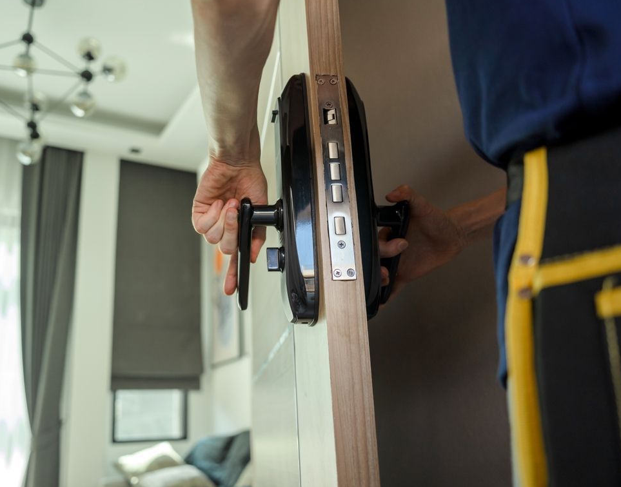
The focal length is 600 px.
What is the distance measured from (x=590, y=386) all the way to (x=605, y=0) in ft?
0.81

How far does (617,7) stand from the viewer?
390 millimetres

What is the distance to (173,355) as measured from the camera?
4884 mm

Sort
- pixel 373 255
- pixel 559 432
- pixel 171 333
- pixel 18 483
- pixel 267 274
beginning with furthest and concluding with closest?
1. pixel 171 333
2. pixel 18 483
3. pixel 267 274
4. pixel 373 255
5. pixel 559 432

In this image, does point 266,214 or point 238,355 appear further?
point 238,355

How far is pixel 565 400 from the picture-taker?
34 cm

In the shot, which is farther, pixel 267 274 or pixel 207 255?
pixel 207 255

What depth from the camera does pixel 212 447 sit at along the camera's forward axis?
13.3ft

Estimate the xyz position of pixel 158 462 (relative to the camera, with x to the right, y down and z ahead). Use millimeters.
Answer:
(-1056, 1517, 4167)

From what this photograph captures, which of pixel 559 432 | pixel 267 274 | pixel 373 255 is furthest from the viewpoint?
pixel 267 274

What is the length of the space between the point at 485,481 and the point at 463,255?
1.16ft

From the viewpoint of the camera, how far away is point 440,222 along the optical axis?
907 mm

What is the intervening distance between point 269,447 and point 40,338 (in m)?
3.86

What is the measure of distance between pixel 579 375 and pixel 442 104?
0.81m

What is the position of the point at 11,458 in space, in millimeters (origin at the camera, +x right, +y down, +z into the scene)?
(-2054, 1482, 4132)

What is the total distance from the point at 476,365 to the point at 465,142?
1.24 feet

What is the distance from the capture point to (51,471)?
13.8 ft

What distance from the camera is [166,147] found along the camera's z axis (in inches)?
192

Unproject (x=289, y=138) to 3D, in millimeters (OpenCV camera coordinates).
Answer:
(-23, -112, 641)

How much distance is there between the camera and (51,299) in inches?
178

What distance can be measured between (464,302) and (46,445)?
406 centimetres

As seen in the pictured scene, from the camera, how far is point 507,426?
34.5 inches

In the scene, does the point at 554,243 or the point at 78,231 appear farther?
the point at 78,231
